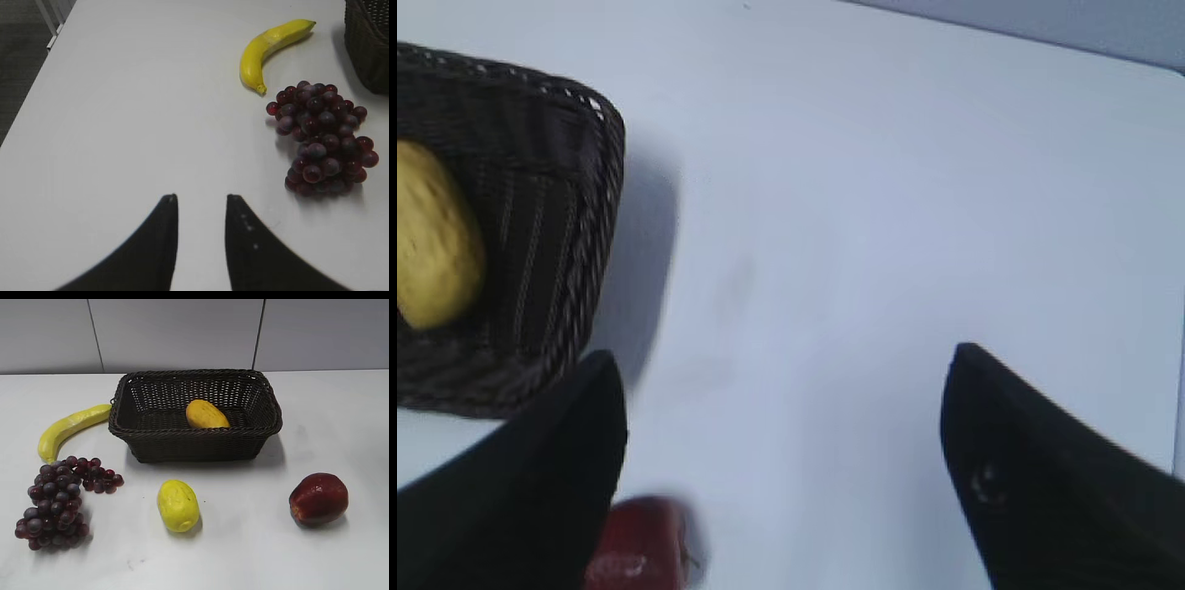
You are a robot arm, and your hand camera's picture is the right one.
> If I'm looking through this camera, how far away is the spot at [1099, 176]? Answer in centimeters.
Approximately 45.5 centimeters.
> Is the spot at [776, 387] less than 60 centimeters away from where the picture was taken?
Yes.
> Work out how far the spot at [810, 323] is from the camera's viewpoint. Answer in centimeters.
Approximately 42.0 centimeters.
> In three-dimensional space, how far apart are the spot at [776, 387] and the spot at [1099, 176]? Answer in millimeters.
Approximately 286 millimeters.
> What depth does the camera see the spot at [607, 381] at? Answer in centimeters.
Approximately 11.0 centimeters.
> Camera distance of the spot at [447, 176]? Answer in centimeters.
Approximately 36.8 centimeters.
